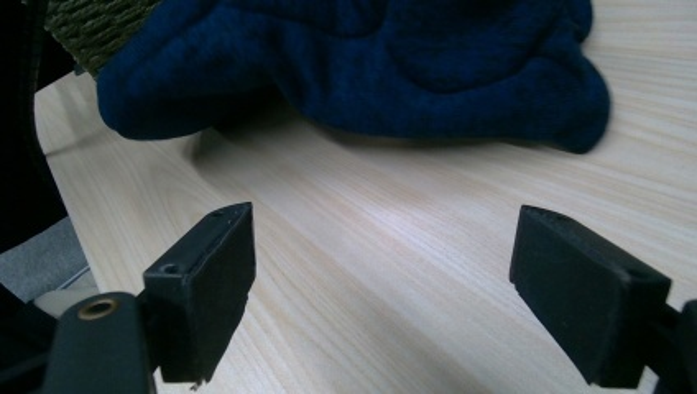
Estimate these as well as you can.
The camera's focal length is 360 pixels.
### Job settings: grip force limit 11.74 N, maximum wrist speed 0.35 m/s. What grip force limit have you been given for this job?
The grip force limit is 11.74 N.

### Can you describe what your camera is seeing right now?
My two black gripper jaws are open above a pale wood-grain surface, with a dark blue piece of fabric lying ahead and part of a greenish woven item at the upper left.

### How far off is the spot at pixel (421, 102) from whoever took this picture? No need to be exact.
197 millimeters.

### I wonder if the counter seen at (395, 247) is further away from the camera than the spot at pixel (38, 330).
No.

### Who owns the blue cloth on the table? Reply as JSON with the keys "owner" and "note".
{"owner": null, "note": "The photo doesn't show who owns the blue cloth."}

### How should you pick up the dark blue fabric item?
Pinch a loose fold or edge of the fabric between your jaws and lift it slowly.

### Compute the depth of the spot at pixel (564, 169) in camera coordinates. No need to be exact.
178 millimeters.

